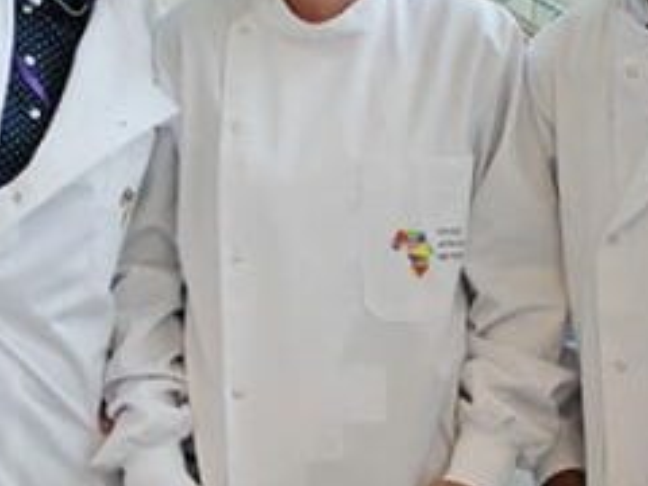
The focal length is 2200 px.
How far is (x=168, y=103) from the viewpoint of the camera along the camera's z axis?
273cm

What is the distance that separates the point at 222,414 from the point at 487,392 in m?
0.33

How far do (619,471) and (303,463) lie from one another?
391 millimetres

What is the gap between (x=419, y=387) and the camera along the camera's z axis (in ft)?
8.85

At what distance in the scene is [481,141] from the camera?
2.73 meters

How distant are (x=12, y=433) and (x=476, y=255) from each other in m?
0.61

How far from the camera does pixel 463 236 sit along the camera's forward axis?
2.69m

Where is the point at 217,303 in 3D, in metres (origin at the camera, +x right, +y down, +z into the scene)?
(-0.13, 0.07, 2.72)

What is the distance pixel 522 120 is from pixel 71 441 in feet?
2.24

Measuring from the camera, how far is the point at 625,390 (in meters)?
2.56

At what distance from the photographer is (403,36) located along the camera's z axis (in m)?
2.77

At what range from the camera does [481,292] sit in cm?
272

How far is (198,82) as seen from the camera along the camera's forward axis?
2785mm

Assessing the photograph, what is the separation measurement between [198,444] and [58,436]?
0.57 feet

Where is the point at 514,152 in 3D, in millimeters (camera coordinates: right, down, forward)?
(233, -111, 2697)

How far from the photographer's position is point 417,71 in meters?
2.74

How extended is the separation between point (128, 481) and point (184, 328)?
21cm

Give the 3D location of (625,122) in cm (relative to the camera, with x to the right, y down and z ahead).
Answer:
(35, -14, 255)
